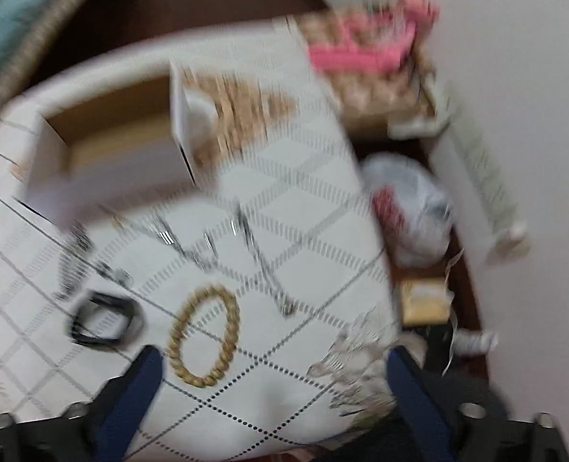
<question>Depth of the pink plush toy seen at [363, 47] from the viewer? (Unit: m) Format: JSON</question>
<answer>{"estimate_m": 0.734}</answer>
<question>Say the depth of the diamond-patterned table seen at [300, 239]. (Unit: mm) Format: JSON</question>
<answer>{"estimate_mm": 276}</answer>
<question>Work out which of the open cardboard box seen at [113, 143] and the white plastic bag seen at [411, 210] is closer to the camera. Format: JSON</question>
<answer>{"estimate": "open cardboard box"}</answer>
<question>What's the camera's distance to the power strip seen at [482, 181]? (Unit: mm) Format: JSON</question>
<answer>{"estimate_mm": 570}</answer>
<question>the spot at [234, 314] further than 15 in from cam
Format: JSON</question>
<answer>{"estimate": false}</answer>
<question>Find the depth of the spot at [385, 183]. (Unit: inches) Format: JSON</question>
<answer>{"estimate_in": 26.6}</answer>
